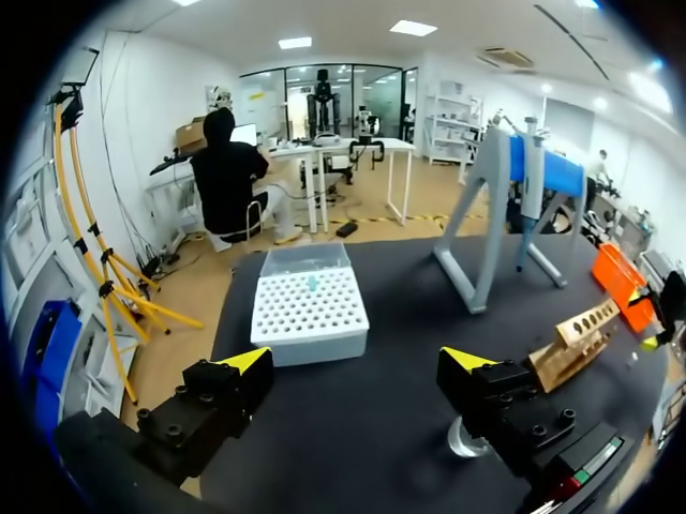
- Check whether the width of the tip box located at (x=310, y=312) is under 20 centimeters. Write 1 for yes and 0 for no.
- 1
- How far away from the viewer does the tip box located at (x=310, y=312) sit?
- 25.5 centimeters.
